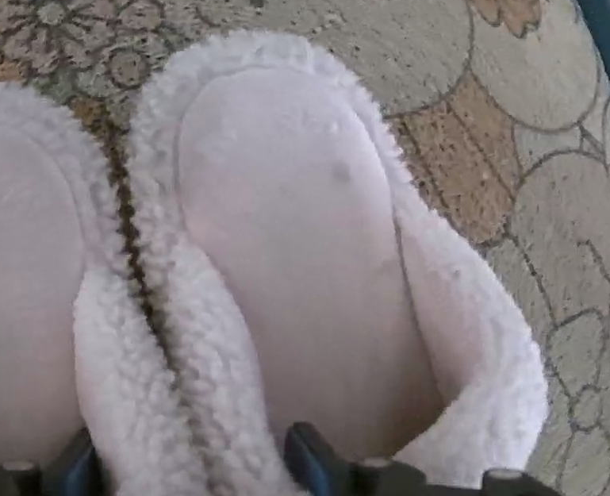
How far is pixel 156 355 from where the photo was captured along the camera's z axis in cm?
12.7

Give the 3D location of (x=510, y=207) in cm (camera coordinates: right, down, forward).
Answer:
(9.6, -2.0, 26.1)

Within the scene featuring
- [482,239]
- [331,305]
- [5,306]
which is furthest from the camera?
[482,239]

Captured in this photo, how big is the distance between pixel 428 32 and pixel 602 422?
21.2cm

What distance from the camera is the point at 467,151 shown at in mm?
254

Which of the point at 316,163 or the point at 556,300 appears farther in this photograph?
the point at 556,300

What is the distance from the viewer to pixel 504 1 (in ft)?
0.953

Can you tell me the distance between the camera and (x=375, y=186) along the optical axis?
16.9 centimetres

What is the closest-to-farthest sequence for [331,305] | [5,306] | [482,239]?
[5,306] → [331,305] → [482,239]

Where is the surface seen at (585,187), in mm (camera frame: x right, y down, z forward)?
(152, -35, 291)

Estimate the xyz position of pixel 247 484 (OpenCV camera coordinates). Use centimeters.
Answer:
(-1.1, 4.9, 11.5)

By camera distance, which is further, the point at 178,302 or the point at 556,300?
the point at 556,300

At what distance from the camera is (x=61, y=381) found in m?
0.124

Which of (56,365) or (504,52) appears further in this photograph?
(504,52)

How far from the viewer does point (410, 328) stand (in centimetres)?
15.7

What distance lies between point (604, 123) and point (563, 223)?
8.5cm

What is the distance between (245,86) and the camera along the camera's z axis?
16.4 centimetres

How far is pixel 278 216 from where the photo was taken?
155mm

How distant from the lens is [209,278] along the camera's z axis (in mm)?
144

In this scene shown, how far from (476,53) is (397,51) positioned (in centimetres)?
5.0

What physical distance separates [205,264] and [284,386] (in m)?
0.037

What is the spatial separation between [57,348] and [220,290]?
0.139 feet

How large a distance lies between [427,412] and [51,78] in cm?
15.8
